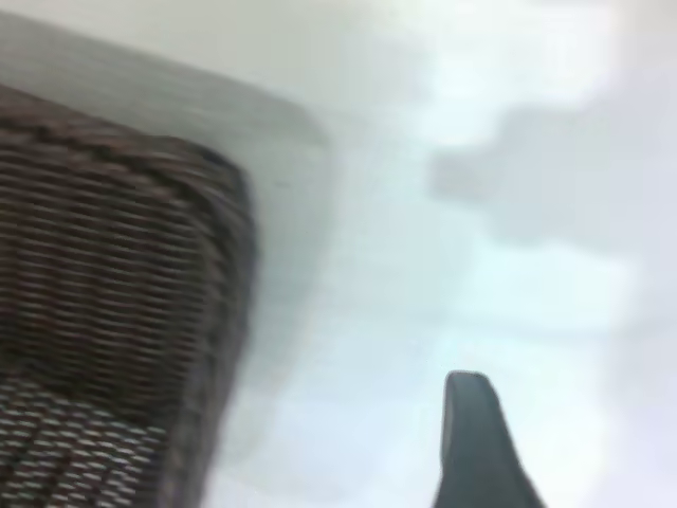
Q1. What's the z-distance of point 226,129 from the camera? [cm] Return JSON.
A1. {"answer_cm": 30.0}

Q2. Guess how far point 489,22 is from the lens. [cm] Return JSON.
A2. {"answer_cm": 26.0}

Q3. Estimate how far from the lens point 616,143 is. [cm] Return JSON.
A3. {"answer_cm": 26.5}

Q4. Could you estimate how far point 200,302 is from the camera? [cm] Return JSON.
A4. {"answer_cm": 30.6}

